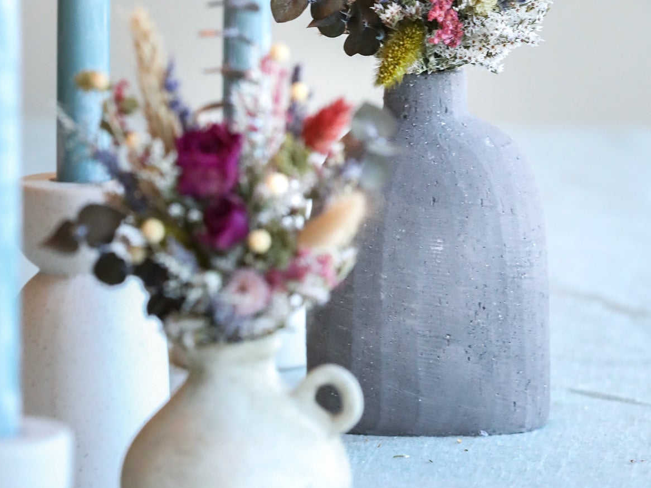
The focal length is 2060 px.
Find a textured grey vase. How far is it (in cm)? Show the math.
Position in the image: (444, 282)
Opposite edges: (441, 434), (455, 72)
Size in the image = sqrt((455 - 441)^2 + (434 - 72)^2) = 362 px
Real size: about 16.7 cm
Depth = focal length * real size / size in the image = 2060 * 16.7 / 362 = 95.0 cm
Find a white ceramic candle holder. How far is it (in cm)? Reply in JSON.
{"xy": [85, 346], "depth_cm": 87.0}
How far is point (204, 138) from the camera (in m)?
0.750
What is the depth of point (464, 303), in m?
0.944
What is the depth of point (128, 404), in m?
0.872
